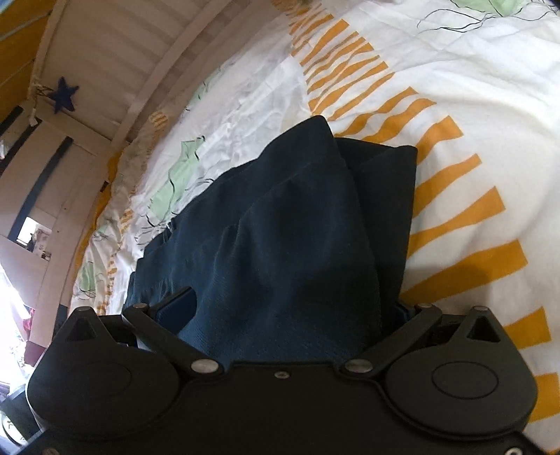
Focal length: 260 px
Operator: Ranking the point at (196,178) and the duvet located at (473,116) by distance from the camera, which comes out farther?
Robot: The point at (196,178) lies farther out.
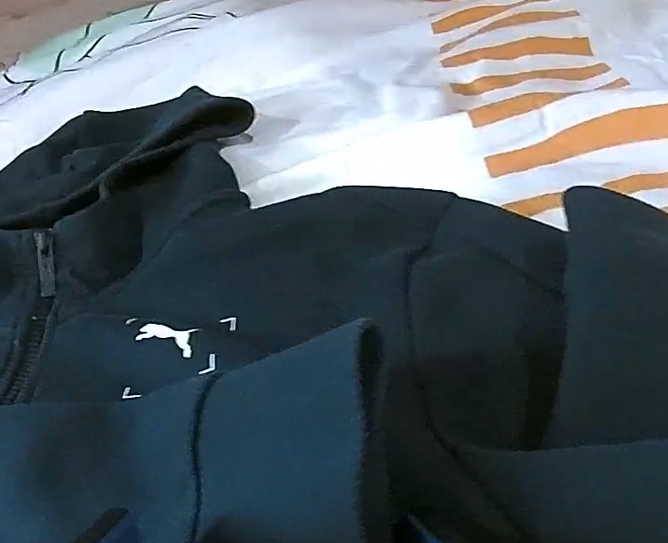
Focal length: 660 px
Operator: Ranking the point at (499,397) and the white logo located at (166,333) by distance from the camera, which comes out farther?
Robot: The white logo located at (166,333) lies farther out.
